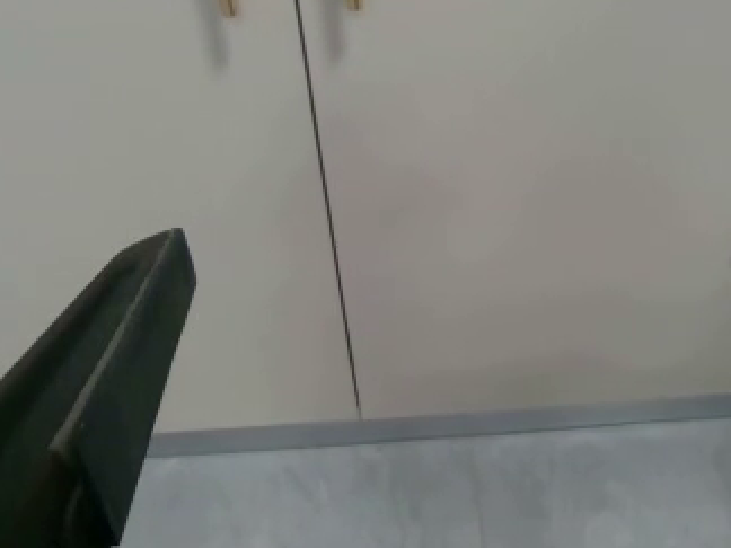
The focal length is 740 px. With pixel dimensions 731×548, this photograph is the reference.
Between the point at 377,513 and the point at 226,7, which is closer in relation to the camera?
the point at 226,7

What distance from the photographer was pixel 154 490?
84.0 centimetres

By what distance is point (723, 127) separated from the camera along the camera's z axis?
550 mm

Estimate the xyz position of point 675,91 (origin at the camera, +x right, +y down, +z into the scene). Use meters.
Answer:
(0.229, -0.135, 0.529)

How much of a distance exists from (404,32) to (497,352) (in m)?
0.33

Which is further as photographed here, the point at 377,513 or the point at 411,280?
the point at 377,513

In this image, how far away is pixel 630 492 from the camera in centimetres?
78.7

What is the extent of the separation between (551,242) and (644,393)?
0.24 m

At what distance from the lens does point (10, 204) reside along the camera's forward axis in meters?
0.58

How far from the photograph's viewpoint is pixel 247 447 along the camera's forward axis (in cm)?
86.1

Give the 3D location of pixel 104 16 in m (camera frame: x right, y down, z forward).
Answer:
(-0.168, -0.167, 0.488)

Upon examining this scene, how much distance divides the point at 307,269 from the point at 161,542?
37.3cm

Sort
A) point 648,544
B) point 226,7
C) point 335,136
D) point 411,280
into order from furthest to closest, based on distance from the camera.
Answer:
point 648,544 → point 411,280 → point 335,136 → point 226,7

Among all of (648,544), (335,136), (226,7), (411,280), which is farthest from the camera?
(648,544)

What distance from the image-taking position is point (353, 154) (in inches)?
21.99

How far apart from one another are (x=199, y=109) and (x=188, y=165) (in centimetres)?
5.0

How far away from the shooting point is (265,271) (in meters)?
0.63

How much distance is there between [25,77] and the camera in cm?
51.5

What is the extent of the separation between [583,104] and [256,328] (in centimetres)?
34.2

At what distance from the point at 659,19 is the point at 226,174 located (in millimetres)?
331

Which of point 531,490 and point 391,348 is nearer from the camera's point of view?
point 391,348

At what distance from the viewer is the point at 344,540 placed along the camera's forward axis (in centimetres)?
77.7

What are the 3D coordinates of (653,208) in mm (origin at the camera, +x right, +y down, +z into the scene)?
(239, -55, 598)
